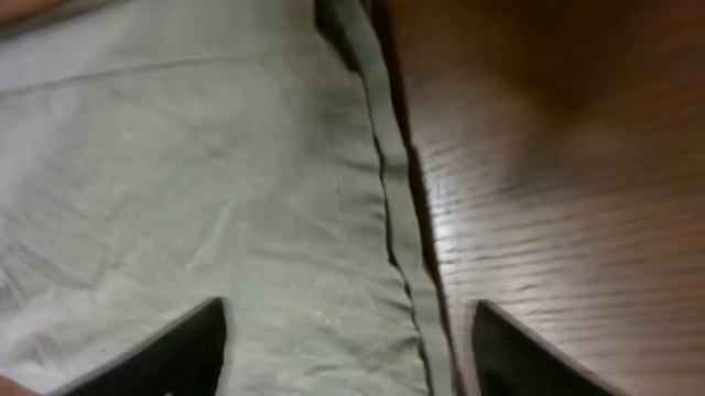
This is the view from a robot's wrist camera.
- Say the depth of the surface at 88,271.
- 218 mm
- Distance of the surface at 466,187 from the lens?
- 115 mm
- The surface at 332,299 is it farther from camera than the surface at 162,325? (yes/no)
- no
- For this image, determine the depth of the surface at 704,116.
- 86 mm
- From where the camera is, is the surface at 442,102 the more distant one compared to the surface at 170,308? (yes/no)
- no
